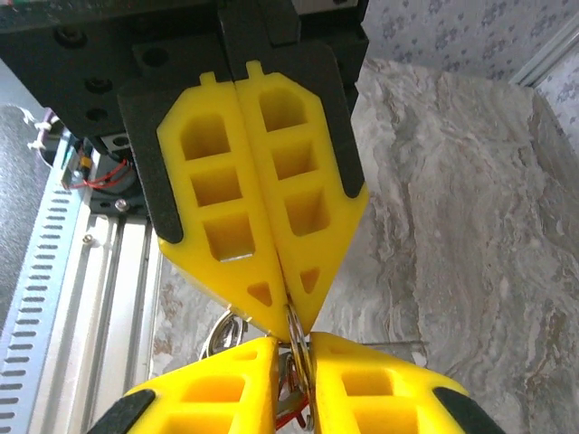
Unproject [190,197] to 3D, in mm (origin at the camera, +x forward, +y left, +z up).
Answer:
(79, 22, 4)

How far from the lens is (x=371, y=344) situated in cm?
39.9

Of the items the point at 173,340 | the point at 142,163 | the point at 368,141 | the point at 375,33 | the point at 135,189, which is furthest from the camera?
the point at 375,33

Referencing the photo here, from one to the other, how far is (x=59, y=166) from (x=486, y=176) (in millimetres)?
614

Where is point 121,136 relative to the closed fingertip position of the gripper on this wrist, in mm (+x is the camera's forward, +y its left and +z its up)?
(32, 61, 64)

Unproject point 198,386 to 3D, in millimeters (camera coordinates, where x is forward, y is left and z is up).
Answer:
(71, 19, -34)

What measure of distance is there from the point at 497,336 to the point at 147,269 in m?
0.430

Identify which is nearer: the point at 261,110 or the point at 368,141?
the point at 261,110

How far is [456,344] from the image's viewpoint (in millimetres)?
425

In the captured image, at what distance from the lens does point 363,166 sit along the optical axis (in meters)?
0.519

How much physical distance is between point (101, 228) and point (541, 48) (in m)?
0.882

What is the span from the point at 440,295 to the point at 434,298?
0.036 ft

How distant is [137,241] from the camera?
388 millimetres

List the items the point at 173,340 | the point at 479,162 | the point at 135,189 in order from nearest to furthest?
the point at 173,340 → the point at 135,189 → the point at 479,162

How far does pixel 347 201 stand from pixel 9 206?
1.399 feet

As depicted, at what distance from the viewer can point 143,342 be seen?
0.345 m

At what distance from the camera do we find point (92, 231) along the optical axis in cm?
38.2

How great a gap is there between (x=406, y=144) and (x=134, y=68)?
528 mm

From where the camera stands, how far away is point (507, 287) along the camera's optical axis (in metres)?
0.483

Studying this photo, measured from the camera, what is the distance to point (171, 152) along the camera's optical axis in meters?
0.079

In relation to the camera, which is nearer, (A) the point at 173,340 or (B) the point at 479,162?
(A) the point at 173,340

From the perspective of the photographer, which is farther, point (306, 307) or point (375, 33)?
point (375, 33)

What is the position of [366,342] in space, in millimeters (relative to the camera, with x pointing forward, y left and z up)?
(399, -86, -141)

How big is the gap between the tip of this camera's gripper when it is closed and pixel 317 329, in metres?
0.312

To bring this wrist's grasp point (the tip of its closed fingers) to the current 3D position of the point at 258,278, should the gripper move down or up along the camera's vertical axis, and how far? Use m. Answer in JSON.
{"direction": "up", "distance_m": 0.022}

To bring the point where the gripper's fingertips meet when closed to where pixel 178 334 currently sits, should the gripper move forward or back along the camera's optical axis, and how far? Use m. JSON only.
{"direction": "forward", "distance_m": 0.262}

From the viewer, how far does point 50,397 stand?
30.7 cm
